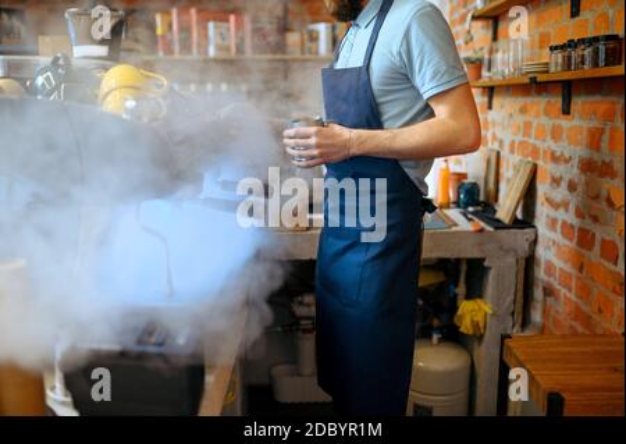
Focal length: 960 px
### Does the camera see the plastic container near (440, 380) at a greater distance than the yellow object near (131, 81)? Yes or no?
yes

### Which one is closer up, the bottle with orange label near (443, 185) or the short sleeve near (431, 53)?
the short sleeve

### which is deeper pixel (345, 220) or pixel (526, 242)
pixel (526, 242)

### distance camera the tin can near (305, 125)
7 feet

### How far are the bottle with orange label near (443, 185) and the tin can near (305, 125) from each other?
5 feet

